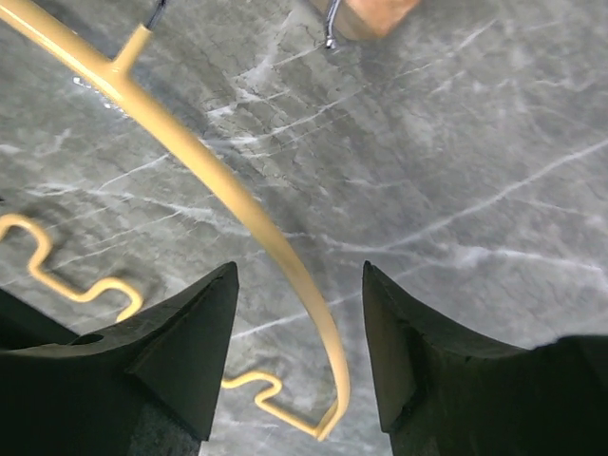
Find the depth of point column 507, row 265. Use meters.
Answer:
~0.205 meters.
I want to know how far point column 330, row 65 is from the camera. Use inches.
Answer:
~6.0 inches.
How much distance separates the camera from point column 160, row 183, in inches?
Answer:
~6.6 inches.
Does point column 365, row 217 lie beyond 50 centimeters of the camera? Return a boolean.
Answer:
False
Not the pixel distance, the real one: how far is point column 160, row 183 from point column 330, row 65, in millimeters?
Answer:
~91 millimeters.
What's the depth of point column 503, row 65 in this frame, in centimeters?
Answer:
~15.7 centimeters.
